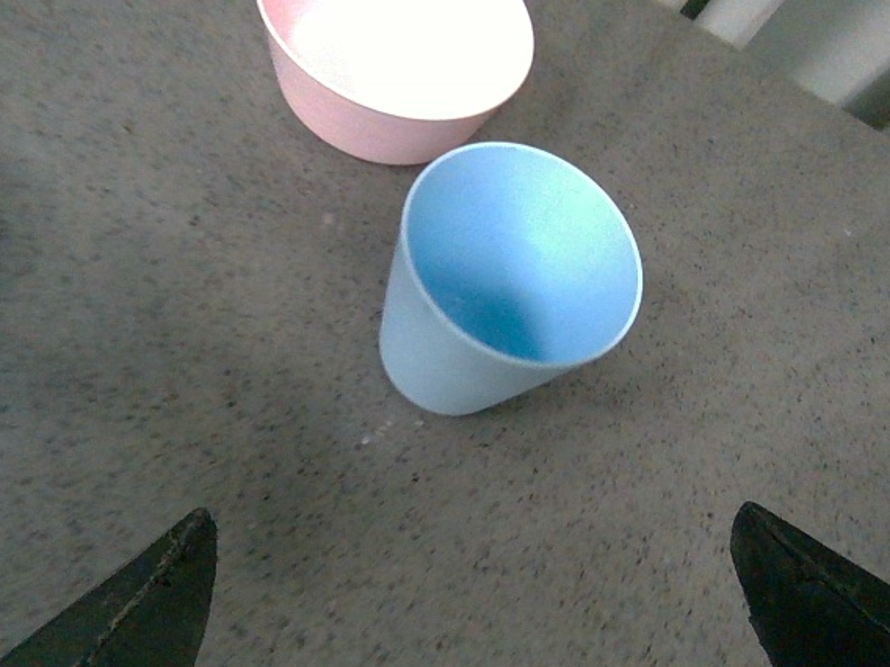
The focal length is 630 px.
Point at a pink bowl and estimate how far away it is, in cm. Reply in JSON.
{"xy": [394, 82], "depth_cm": 30.3}
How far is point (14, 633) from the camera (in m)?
0.18
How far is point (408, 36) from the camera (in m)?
0.31
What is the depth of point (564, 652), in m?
0.23
